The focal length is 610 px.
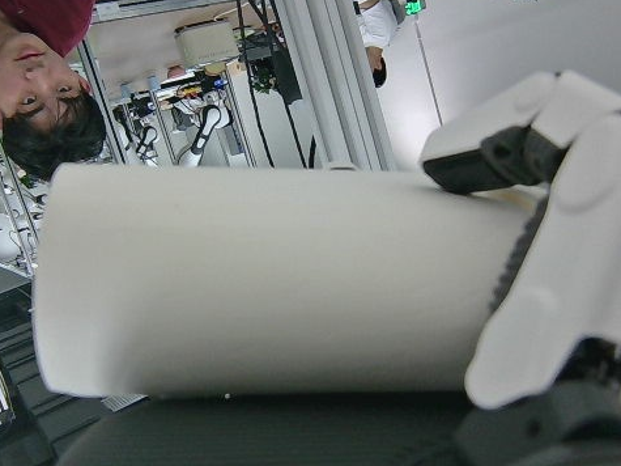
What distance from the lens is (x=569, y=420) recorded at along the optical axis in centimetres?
7.9

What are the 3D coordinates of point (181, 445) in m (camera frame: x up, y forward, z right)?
(-0.033, 0.096, -0.020)

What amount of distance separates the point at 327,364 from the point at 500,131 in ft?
0.17

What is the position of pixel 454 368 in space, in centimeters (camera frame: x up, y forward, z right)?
(-2.5, 11.2, 2.6)

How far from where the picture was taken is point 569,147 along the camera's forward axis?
99 millimetres

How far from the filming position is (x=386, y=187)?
12.1cm

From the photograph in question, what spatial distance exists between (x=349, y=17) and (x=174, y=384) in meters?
0.46

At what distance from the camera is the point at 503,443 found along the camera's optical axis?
84mm

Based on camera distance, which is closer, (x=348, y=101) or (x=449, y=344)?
(x=449, y=344)

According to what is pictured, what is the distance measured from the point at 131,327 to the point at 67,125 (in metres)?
1.17

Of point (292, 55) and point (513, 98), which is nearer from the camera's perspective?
point (513, 98)

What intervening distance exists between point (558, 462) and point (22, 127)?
4.040 feet

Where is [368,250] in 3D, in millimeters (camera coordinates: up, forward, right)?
(-3, 109, 10)

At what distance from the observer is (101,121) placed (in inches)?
47.88

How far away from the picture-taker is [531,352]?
87mm

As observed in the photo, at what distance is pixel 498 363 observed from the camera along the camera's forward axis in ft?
0.29

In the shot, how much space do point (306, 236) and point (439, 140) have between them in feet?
0.11

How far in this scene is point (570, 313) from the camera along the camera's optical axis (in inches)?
3.40

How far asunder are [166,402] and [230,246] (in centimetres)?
3.3

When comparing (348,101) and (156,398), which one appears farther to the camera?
(348,101)

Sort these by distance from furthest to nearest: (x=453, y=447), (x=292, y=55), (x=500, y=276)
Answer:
(x=292, y=55) → (x=500, y=276) → (x=453, y=447)

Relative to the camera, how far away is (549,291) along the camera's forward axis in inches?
3.50

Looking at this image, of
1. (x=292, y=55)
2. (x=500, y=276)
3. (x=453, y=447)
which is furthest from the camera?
(x=292, y=55)
